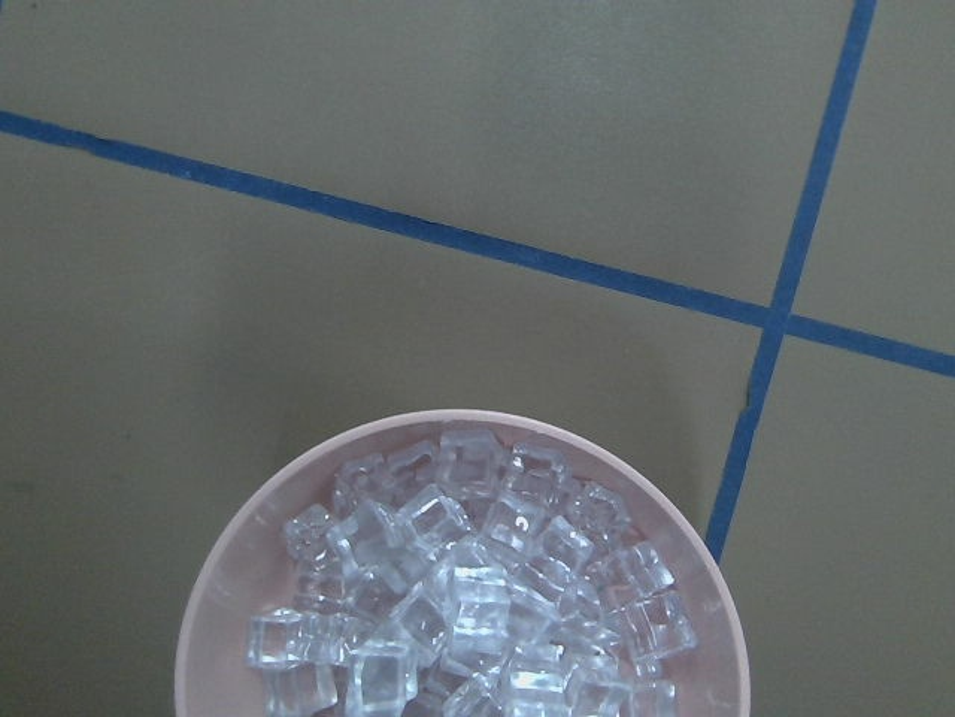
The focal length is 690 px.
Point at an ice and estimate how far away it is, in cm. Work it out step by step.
Location: (300, 690)
Endpoints: (266, 692), (335, 688)
Apparent size = sqrt((335 - 266)^2 + (692 - 688)^2) = 69 px
Actual size ≈ 2.8 cm
Distance from the camera = focal length * actual size / apparent size = 690 * 2.8 / 69 = 28.0 cm
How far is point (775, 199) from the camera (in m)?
0.33
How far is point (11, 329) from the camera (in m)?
0.34
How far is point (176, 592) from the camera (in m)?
0.34
